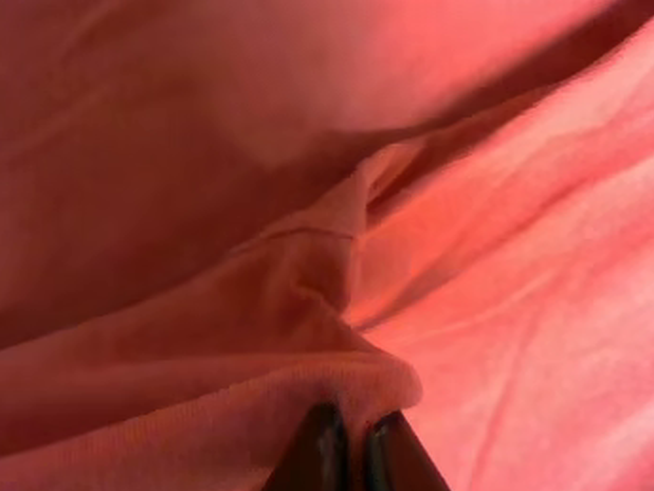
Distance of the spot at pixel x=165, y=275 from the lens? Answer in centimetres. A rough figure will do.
About 14 cm.
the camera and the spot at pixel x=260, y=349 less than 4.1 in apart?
No.
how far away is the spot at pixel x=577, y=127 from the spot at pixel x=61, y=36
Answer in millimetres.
About 120 mm.
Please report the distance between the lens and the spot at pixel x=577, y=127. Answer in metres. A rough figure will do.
About 0.15 m.
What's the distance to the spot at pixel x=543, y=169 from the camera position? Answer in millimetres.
About 148 mm.
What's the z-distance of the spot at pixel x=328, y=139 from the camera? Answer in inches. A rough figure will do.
About 6 in.
